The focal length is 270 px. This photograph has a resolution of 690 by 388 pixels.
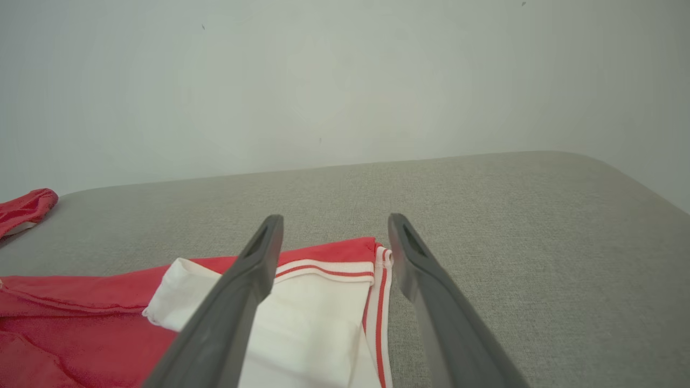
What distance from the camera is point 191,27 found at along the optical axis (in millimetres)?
473

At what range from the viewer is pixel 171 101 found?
55.3cm

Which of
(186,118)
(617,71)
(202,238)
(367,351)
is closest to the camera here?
(367,351)

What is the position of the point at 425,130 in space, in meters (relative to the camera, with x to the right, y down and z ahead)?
(0.158, -0.122, 0.514)

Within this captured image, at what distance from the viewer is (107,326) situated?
200 millimetres

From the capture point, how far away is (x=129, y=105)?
570 millimetres

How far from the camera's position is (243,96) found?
0.527 meters

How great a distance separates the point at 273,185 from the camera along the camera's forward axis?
1.187 ft

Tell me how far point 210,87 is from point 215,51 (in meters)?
0.070

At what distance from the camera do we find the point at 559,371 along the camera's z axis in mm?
141

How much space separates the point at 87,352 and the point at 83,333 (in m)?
0.021

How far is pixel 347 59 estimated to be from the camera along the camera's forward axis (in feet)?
1.535

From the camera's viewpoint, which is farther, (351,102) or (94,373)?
(351,102)

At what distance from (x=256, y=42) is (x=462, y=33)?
35.4cm

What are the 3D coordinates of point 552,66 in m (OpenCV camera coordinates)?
(0.346, -0.211, 0.427)

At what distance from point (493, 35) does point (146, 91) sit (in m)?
0.673

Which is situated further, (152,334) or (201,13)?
(201,13)
